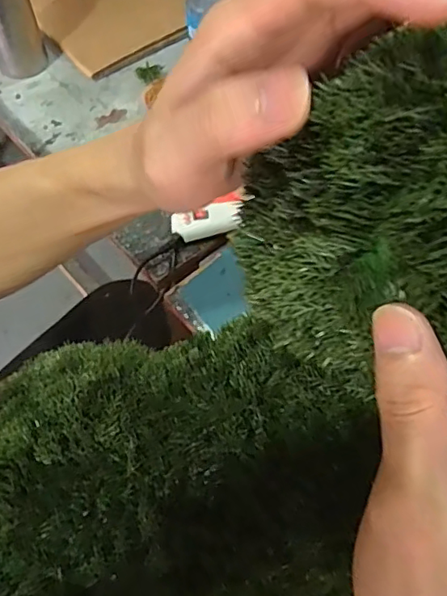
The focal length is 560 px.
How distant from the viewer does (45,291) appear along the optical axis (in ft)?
4.43

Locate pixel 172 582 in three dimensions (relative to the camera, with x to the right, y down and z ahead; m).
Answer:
(-0.026, 0.144, 0.287)

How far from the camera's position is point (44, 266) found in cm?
32.1

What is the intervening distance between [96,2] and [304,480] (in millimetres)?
724

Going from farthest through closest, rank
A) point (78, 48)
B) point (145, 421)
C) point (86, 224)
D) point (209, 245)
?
point (78, 48) → point (209, 245) → point (145, 421) → point (86, 224)

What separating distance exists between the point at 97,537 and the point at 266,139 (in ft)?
0.74

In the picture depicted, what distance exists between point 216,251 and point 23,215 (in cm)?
29.4

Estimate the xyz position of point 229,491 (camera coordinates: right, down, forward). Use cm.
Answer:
(0.3, 9.7, 28.6)

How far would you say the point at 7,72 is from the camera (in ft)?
2.28

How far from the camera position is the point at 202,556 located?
287 millimetres

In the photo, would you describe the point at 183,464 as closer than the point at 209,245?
Yes

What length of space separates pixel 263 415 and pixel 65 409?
123 mm

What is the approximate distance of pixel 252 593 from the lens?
292mm

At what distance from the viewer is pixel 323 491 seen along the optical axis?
0.27 metres

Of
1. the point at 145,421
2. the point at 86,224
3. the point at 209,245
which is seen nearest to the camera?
the point at 86,224

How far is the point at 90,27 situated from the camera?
0.73 m

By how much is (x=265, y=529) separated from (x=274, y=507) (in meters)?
0.01

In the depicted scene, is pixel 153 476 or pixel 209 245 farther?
pixel 209 245

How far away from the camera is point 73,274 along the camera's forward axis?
1.33m

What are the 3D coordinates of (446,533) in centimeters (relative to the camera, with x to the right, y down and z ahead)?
(6.3, 6.7, 16.4)

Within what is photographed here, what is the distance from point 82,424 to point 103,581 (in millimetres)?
82

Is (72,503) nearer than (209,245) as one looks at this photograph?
Yes

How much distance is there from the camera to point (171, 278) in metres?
0.54
